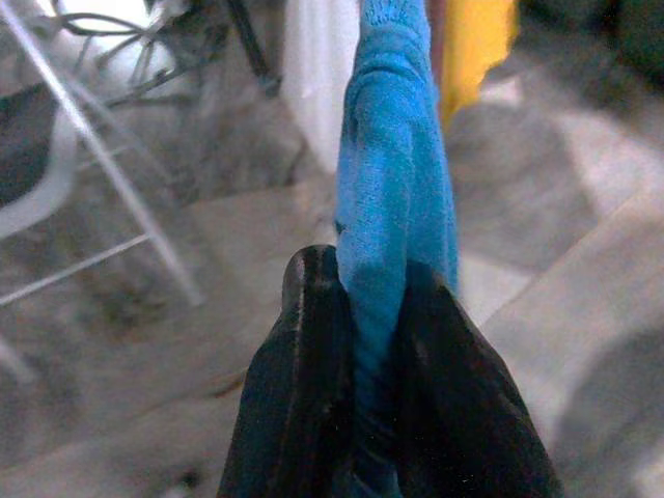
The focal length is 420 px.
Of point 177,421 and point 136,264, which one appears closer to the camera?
point 177,421

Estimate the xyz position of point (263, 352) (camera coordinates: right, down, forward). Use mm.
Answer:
(-11, 16, 64)

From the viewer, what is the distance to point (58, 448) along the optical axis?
841 mm

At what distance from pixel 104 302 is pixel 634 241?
3.783ft

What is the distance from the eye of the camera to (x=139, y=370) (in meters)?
0.877

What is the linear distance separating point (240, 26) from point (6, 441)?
1.113m

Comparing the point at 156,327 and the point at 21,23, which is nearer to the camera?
the point at 21,23

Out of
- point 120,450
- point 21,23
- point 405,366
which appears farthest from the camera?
point 120,450

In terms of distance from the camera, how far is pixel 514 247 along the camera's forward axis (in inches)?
33.35

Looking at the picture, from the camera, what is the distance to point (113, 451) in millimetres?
819

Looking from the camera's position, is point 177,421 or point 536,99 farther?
point 536,99

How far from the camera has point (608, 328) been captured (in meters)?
0.742

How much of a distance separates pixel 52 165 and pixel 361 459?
2.384 feet

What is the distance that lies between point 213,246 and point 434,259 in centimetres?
95.9

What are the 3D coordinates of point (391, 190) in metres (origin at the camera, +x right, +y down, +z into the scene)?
(0.010, -0.010, 0.071)

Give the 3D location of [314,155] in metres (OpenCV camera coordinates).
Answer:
(-0.051, -0.246, 1.078)

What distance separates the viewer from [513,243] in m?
0.852

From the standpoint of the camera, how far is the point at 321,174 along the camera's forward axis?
40.77 inches

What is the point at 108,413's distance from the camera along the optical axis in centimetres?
85.2

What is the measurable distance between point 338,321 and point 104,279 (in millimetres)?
1105

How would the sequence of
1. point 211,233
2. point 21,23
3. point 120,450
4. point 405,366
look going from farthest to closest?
point 211,233 → point 120,450 → point 21,23 → point 405,366

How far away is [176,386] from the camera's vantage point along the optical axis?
2.781 ft

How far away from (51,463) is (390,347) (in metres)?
1.041
